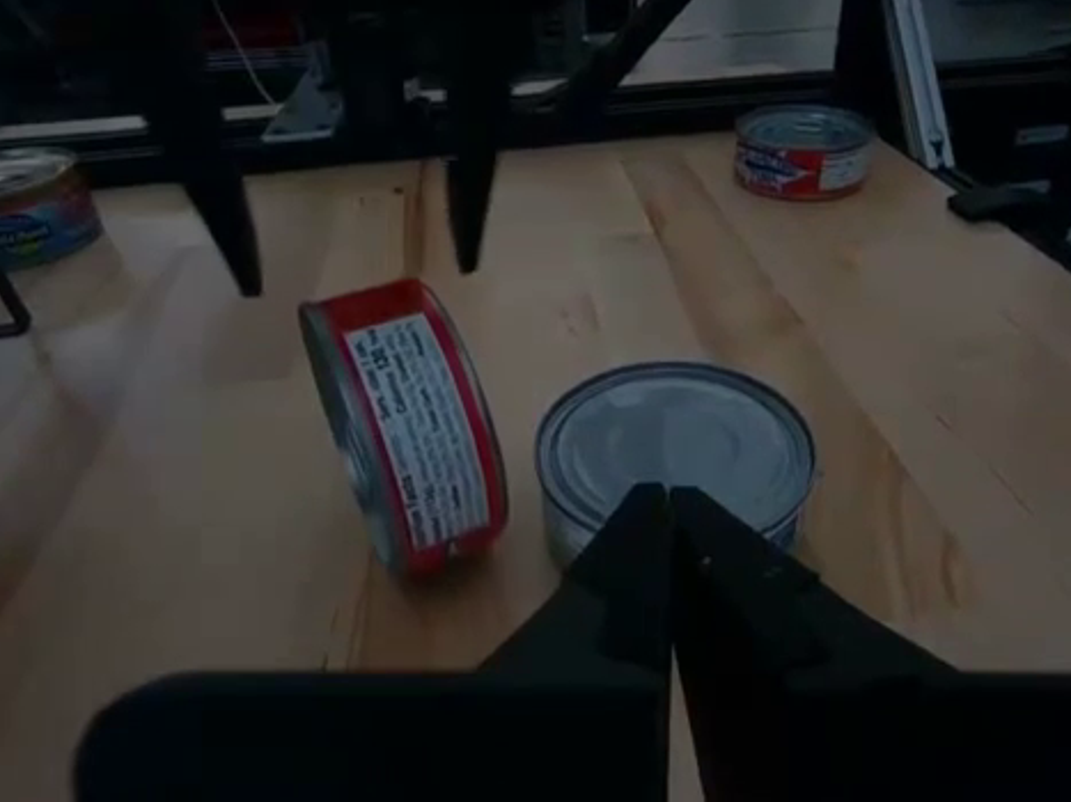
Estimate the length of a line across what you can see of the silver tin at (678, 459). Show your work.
Actual size ≈ 8.4 cm
Endpoints: (538, 469), (814, 450)
Size in pixels = √((814 − 538)² + (469 − 450)²) = 277 px
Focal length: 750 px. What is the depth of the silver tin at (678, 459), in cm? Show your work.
Depth = focal length × actual size ÷ size in pixels = 750 × 8.4 ÷ 277 = 22.7 cm
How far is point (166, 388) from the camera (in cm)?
32.1
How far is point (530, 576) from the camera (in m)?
0.234
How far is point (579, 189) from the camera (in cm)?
48.7
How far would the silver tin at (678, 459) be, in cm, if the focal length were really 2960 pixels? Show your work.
Depth = focal length × actual size ÷ size in pixels = 2960 × 8.4 ÷ 277 = 89.8 cm
